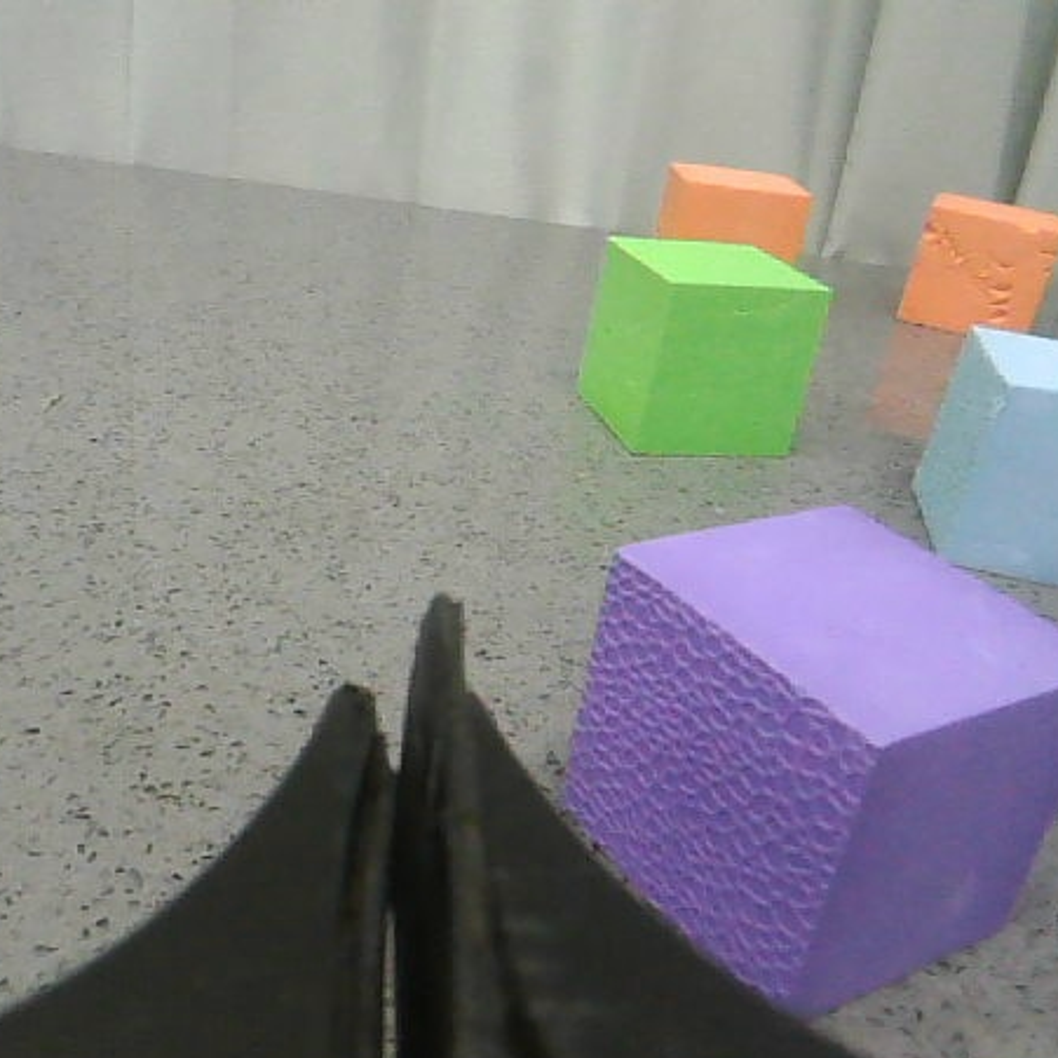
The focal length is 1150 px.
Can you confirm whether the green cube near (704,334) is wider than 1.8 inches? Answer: yes
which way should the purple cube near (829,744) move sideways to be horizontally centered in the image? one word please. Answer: left
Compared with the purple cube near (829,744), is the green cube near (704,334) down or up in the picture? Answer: up
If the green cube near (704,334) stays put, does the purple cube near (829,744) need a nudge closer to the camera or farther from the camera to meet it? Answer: farther
